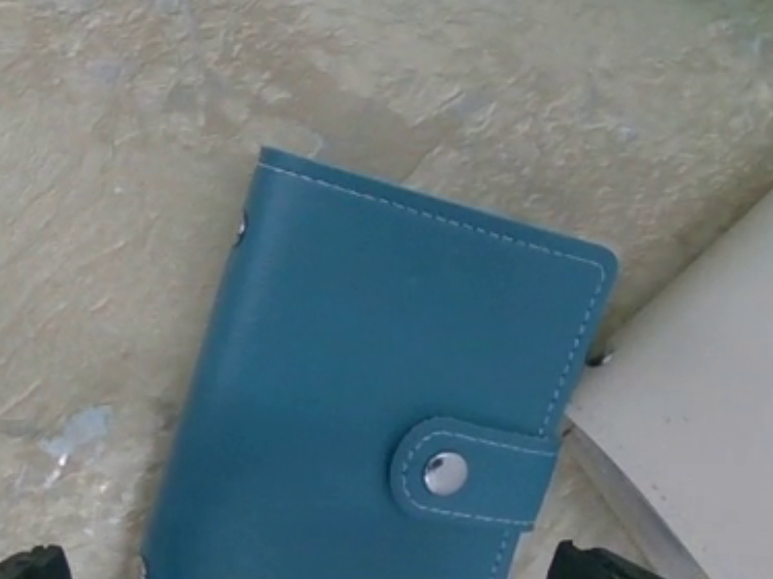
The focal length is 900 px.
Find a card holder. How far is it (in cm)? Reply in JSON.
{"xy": [408, 305], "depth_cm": 17.6}
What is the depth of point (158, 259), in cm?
17.9
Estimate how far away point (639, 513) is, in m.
0.225
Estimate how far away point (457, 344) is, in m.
0.181
